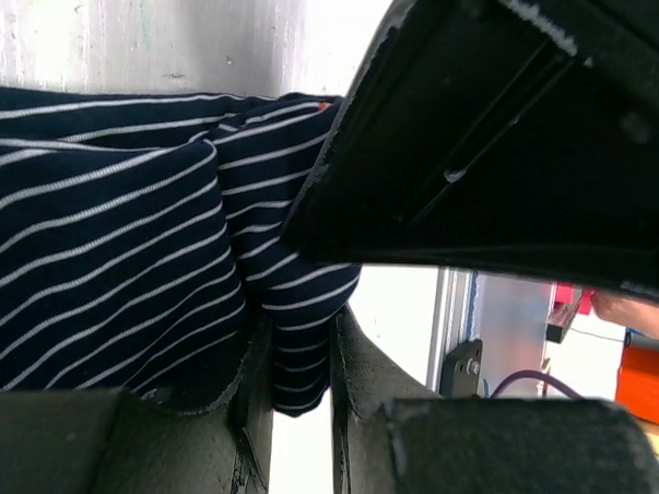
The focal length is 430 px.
If I'm looking through this camera, how far away is the cloth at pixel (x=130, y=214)?
A. 7 centimetres B. 4 centimetres C. 3 centimetres D. 10 centimetres
D
How far do I shift left or right to line up with the cloth?
A. left 4 centimetres B. right 4 centimetres
A
